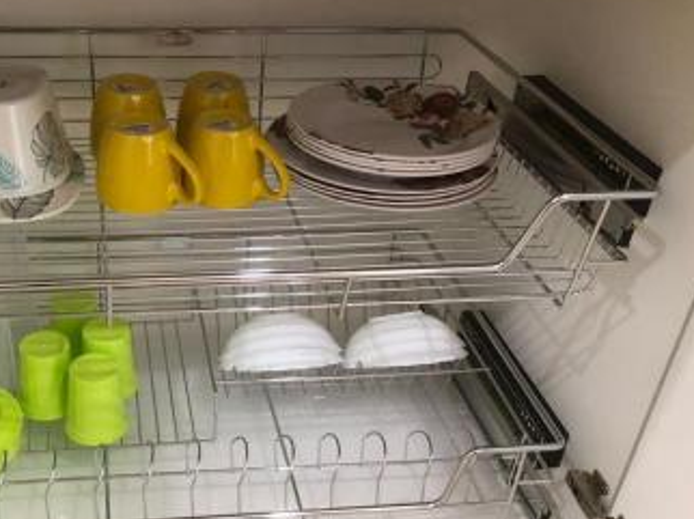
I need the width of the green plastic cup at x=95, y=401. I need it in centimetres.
5.5
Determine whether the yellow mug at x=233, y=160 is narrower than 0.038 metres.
no
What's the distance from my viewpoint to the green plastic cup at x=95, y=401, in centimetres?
134.9
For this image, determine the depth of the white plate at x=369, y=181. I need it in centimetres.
124.4
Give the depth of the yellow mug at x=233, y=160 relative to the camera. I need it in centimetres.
121.6
